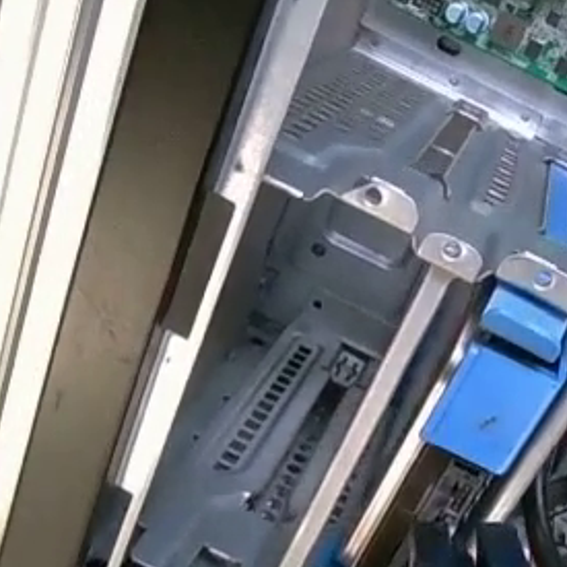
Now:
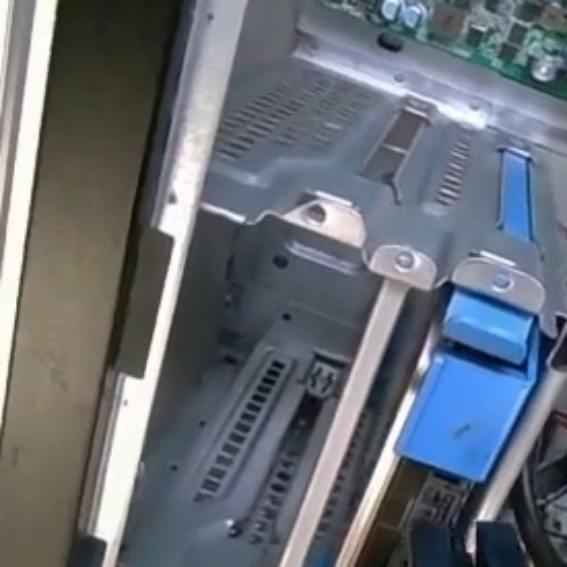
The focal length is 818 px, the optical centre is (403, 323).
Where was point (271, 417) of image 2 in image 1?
[293, 399]
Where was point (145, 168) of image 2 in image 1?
[216, 136]
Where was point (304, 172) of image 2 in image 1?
[360, 158]
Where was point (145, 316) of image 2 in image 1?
[198, 278]
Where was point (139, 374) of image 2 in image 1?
[184, 333]
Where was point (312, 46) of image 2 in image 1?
[373, 42]
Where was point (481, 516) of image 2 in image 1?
[491, 516]
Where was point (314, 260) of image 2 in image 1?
[352, 252]
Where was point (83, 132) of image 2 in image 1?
[163, 94]
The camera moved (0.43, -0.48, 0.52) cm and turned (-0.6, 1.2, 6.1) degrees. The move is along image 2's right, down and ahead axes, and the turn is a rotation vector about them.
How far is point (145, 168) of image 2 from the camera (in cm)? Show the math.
Same point in image 1: (216, 136)
Lens distortion: small
Corrected for the turn = (216, 136) rotated by (0.6, -1.2, -6.1) degrees = (178, 148)
Parallax in x = 178 − 145 = 33 px
Pixels from centre = 178 − 403 = -225 px
Depth = (focal length × move right − pixels from centre × move ahead) / parallax = (818 × 0.43 − (-225) × 0.52) / 33 = (351.74 − (-117)) / 33 = 468.74 / 33 = 14.2 cm
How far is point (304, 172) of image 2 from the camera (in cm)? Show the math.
Same point in image 1: (360, 158)
Lens distortion: small
Corrected for the turn = (360, 158) rotated by (0.6, -1.2, -6.1) degrees = (325, 155)
Parallax in x = 325 − 304 = 21 px
Pixels from centre = 325 − 403 = -78 px
Depth = (focal length × move right − pixels from centre × move ahead) / parallax = (818 × 0.43 − (-78) × 0.52) / 21 = (351.74 − (-40.56)) / 21 = 392.3 / 21 = 18.7 cm
